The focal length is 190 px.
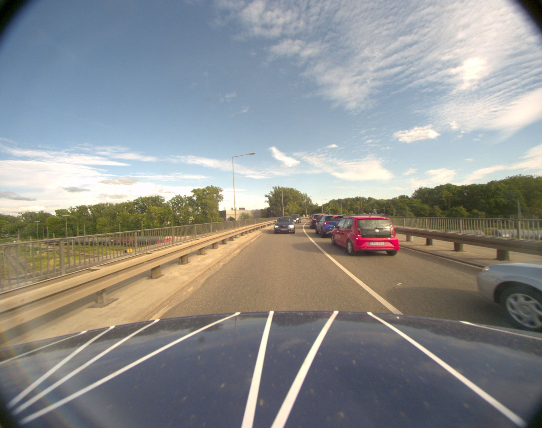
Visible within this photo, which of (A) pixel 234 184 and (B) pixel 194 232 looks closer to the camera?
(B) pixel 194 232

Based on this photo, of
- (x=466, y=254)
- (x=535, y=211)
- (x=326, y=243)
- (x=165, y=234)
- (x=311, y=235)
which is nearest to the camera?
(x=466, y=254)

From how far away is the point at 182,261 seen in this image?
5121 millimetres

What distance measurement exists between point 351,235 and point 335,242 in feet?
6.84

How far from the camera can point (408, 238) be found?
889 cm

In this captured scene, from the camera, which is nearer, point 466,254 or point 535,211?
point 466,254

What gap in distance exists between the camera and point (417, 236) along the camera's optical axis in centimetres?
834

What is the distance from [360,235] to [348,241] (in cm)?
53

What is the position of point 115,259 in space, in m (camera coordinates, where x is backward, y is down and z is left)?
(-7.92, 1.79, 6.49)

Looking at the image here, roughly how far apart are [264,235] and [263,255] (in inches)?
292

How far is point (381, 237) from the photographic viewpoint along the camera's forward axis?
636cm

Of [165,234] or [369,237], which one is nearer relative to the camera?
[369,237]

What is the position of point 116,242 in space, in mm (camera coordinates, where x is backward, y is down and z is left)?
(-6538, 903, 5359)

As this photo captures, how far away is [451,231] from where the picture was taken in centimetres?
1010

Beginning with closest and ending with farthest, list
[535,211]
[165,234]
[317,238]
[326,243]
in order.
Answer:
1. [165,234]
2. [326,243]
3. [317,238]
4. [535,211]

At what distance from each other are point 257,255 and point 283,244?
2.95 metres

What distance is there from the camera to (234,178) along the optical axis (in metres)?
22.0

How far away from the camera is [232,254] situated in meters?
8.19

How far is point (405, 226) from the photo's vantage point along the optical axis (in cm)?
1419

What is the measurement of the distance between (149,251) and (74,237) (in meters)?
41.9

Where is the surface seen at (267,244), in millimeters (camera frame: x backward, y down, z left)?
(-10806, 1607, 236)

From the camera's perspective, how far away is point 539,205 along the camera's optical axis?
75.0 m

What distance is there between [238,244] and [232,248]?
1.18 metres
